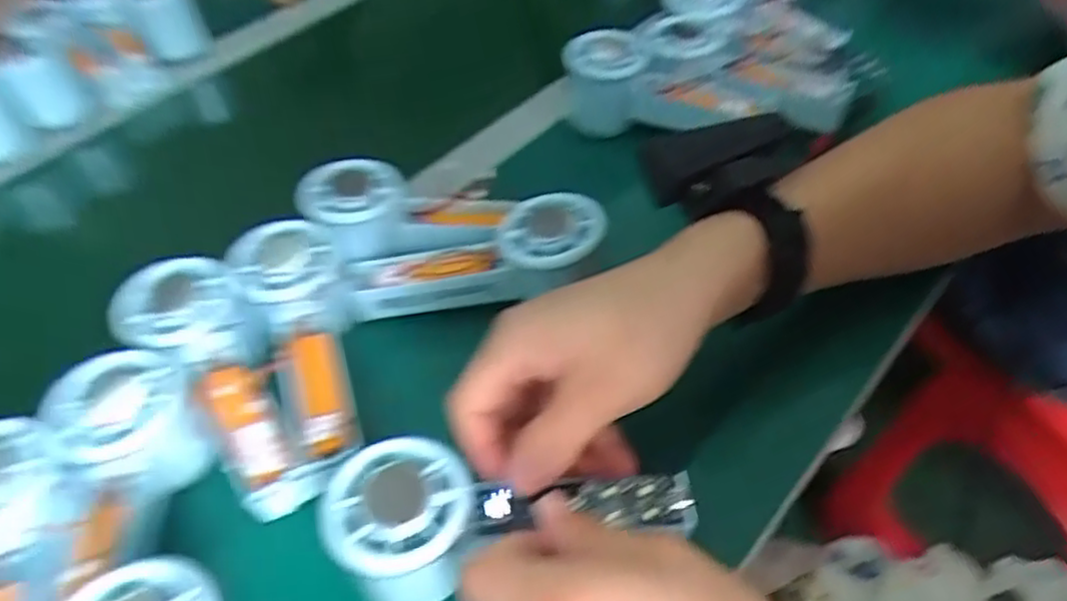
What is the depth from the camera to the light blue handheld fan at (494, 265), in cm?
40.2
